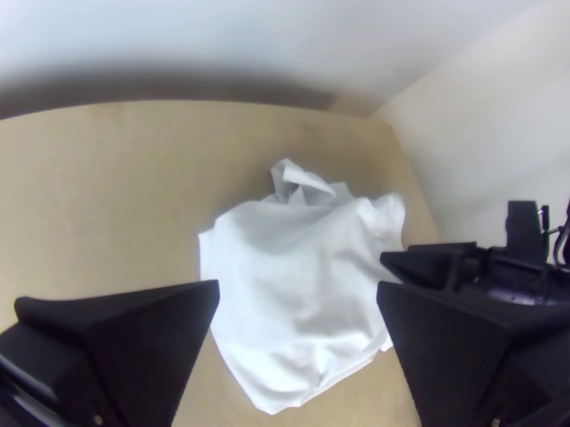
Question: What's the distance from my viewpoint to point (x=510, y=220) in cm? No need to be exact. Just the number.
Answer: 17

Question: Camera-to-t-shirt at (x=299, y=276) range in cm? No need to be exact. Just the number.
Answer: 26

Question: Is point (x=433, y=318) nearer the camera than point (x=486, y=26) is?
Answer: yes

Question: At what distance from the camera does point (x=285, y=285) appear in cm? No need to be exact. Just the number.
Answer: 25

